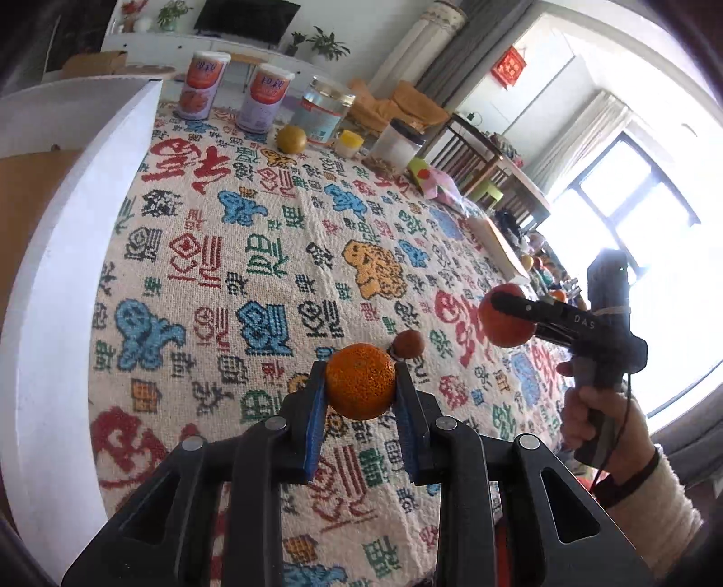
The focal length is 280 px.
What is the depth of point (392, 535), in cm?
16.6
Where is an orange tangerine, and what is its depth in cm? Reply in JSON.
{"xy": [360, 388], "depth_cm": 10.8}
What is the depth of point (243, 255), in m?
0.255
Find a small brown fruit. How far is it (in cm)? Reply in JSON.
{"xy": [408, 344], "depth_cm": 27.2}
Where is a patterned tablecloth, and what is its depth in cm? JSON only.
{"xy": [271, 252], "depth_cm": 27.7}
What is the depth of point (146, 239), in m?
0.199
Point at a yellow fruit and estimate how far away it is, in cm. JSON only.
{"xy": [291, 139], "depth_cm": 38.7}
